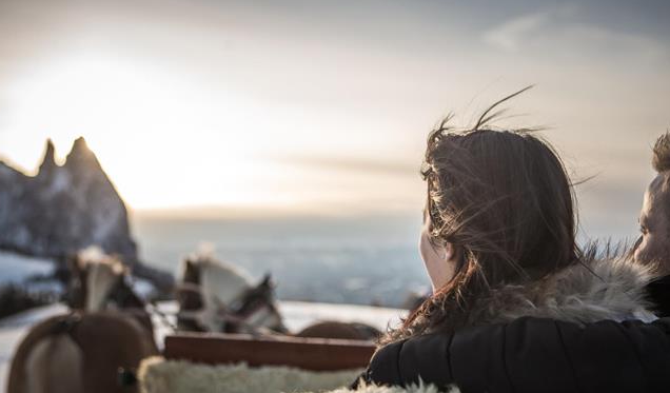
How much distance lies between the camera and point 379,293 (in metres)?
8.43

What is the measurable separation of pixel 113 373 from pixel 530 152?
342cm

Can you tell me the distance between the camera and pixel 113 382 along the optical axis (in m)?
3.69

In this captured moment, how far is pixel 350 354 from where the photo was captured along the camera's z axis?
107 inches

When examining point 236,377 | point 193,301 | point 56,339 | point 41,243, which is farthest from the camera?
point 41,243

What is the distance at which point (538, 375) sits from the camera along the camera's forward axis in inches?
32.2

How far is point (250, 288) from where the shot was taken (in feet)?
15.4

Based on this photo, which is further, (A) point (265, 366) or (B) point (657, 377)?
(A) point (265, 366)

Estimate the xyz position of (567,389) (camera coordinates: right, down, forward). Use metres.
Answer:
(0.33, 0.27, 0.82)

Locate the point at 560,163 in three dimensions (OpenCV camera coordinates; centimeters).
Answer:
(40, -6, 105)

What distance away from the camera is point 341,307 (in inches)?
504

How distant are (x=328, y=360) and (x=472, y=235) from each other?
189 cm

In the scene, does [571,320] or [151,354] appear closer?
[571,320]

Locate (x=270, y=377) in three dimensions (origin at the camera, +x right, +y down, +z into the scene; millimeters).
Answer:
(-292, 817, 2600)

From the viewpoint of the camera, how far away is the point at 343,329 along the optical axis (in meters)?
3.93

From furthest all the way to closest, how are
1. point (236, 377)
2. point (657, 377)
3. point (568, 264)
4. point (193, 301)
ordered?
point (193, 301) → point (236, 377) → point (568, 264) → point (657, 377)

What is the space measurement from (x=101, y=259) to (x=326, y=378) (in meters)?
3.01

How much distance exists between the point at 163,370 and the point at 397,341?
199 centimetres

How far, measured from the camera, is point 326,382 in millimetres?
2632

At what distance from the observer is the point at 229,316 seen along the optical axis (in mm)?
4522

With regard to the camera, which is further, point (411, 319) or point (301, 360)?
point (301, 360)

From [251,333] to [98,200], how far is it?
1851mm

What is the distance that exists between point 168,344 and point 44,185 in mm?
13455
